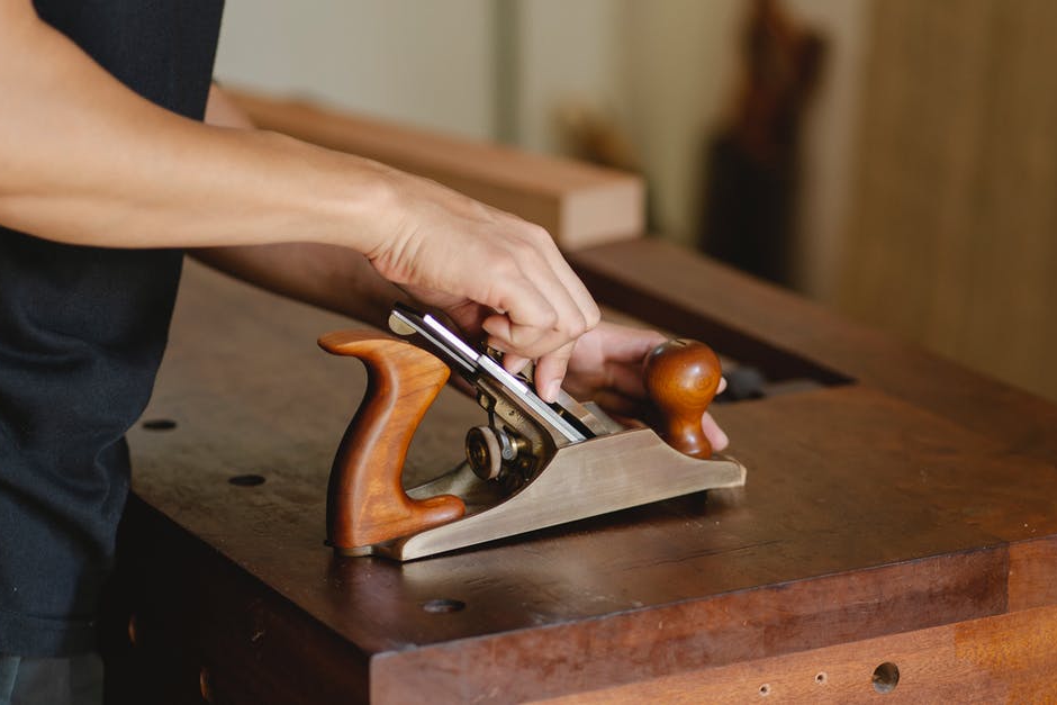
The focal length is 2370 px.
How long is the hand plane at its longest point? In metres, please. A rough figure will do. Tell me briefly. It comes to about 0.2 m.
Which is the more faraway one, the wooden plane handle at x=381, y=444 or the wooden board at x=477, y=170? Tell me briefly. The wooden board.
